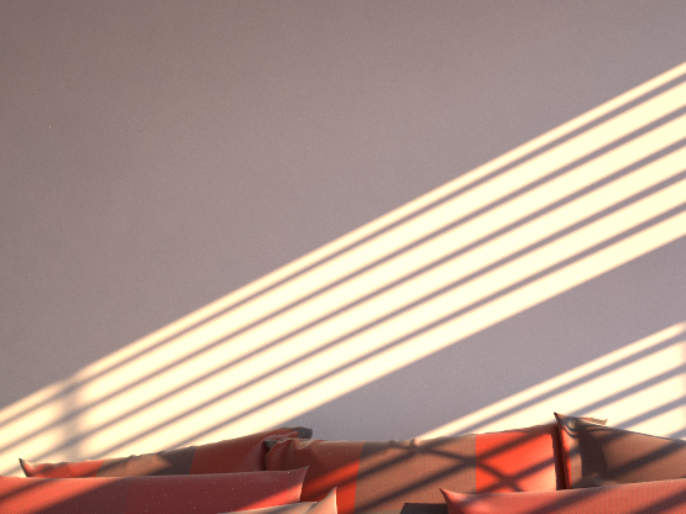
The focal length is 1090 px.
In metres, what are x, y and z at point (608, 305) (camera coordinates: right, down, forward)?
(0.61, 0.11, 2.57)

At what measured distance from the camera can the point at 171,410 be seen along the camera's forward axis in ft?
9.28

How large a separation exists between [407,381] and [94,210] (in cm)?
97

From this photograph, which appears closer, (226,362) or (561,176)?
(561,176)

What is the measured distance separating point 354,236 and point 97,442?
0.89 metres

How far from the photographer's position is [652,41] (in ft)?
8.53

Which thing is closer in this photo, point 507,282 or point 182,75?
point 507,282

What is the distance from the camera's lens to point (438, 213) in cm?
269

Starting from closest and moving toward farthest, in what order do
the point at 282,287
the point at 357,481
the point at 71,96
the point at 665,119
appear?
the point at 357,481 < the point at 665,119 < the point at 282,287 < the point at 71,96

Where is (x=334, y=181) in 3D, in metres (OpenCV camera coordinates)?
(-0.02, -0.19, 2.77)

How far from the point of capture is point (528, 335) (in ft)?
8.55

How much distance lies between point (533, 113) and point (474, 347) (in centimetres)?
57

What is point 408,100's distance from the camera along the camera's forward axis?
2.74m

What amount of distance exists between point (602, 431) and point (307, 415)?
75 centimetres

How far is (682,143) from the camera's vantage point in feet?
8.40

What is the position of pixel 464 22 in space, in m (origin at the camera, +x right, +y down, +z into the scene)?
(0.29, -0.56, 2.72)

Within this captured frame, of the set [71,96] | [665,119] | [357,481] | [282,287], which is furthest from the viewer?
[71,96]

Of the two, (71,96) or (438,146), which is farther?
(71,96)

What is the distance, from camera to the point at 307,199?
9.13ft

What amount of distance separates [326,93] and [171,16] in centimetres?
49

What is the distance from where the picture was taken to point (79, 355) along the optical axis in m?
2.91

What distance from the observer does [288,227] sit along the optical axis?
2787 mm

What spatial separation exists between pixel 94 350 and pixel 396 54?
1095 mm
